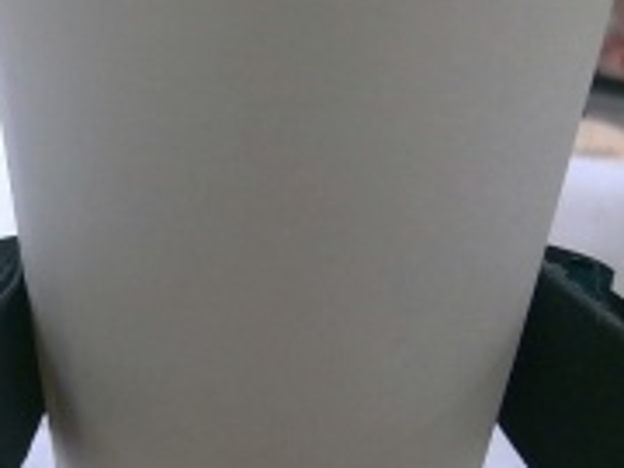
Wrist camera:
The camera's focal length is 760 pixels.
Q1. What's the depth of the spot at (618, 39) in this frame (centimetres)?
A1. ~28.9 centimetres.

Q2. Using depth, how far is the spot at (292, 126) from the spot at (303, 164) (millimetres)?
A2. ~3 millimetres.

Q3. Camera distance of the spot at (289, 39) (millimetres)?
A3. ~61 millimetres.

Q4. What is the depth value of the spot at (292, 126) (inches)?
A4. ~2.5 inches.

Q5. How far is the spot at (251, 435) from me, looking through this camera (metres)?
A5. ~0.075 metres.

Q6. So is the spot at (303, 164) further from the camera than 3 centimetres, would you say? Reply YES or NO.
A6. YES.

